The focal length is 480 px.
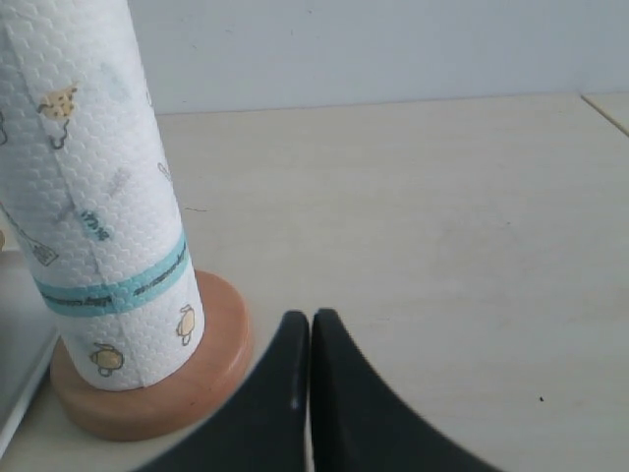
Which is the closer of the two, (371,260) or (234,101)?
(371,260)

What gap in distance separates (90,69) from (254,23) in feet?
1.56

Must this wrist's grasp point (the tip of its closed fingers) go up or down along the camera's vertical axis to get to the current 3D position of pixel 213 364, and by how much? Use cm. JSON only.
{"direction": "down", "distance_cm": 5.9}

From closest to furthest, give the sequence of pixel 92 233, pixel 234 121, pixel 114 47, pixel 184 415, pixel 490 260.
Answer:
pixel 114 47 < pixel 92 233 < pixel 184 415 < pixel 490 260 < pixel 234 121

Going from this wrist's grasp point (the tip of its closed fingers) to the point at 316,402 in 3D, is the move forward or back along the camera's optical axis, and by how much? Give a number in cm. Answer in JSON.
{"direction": "back", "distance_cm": 2.4}

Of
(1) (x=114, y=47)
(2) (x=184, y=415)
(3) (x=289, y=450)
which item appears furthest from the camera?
(2) (x=184, y=415)

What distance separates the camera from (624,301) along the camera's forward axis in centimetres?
35.6

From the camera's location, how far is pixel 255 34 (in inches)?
24.73

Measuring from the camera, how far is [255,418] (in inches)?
2.82

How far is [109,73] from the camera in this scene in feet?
0.63

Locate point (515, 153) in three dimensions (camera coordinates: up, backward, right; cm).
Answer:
(7.1, -54.8, 22.7)

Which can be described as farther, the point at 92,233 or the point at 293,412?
the point at 92,233

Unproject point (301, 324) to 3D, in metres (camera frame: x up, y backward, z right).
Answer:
(-0.024, -0.106, -0.003)

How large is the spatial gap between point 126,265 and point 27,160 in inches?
2.60

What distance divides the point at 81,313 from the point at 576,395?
286 mm

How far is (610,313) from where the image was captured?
1.141 ft

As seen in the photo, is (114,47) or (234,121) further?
(234,121)

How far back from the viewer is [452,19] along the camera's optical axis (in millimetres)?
619

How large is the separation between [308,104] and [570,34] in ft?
1.16

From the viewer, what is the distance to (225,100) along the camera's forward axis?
2.240 feet

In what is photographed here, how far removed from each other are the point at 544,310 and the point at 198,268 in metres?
0.27

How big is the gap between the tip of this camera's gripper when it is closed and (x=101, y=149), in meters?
0.13

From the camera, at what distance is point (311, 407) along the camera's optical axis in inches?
4.01

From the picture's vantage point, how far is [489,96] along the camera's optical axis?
0.68 meters

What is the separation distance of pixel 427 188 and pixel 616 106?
12.97 inches

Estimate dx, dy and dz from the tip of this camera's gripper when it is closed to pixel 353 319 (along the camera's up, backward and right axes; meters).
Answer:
(-0.043, -0.236, 0.030)

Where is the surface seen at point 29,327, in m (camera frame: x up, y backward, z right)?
(-0.084, -0.368, -0.213)
